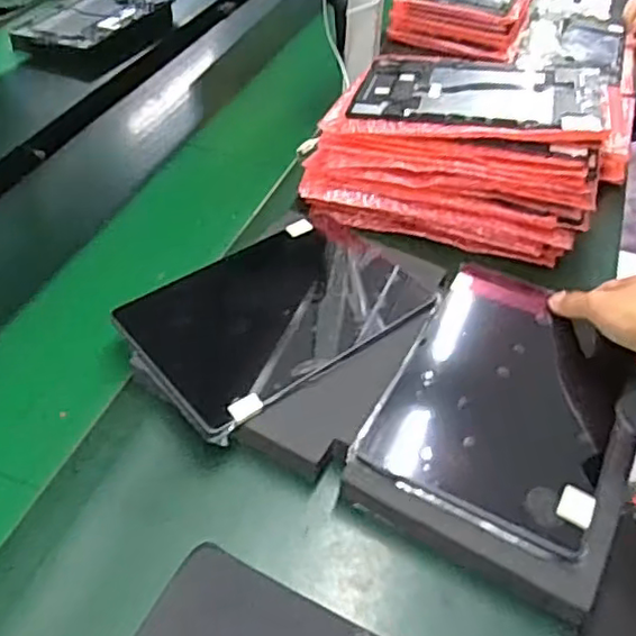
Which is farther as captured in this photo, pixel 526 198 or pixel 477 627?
pixel 526 198

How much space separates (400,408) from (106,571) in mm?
250

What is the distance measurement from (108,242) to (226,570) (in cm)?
38.3

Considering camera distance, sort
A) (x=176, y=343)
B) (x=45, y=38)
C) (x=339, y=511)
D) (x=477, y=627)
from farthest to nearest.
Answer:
(x=45, y=38)
(x=176, y=343)
(x=339, y=511)
(x=477, y=627)

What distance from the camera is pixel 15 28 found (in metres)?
1.10

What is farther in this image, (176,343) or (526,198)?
(526,198)

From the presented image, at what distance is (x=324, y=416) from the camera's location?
1.887 ft

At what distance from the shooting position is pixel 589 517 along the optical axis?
1.686 feet

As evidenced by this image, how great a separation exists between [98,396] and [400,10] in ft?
2.63

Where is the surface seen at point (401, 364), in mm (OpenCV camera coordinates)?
(70, 39, 608)

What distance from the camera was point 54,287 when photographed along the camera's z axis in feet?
2.32

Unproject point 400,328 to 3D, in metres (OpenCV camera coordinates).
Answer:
(0.073, 0.009, 0.641)

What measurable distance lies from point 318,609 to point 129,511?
0.16m

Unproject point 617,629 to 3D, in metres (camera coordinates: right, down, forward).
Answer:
(0.241, 0.251, 0.599)

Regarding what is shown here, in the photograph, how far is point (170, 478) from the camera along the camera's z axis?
552 mm

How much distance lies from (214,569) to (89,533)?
99 mm

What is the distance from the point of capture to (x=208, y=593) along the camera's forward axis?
49.2cm

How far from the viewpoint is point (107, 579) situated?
1.654ft

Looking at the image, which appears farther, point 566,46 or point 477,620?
point 566,46

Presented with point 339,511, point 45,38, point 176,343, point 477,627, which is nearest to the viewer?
point 477,627

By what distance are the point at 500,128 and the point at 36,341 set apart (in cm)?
48.2

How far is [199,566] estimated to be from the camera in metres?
0.50

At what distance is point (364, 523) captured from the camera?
550 millimetres
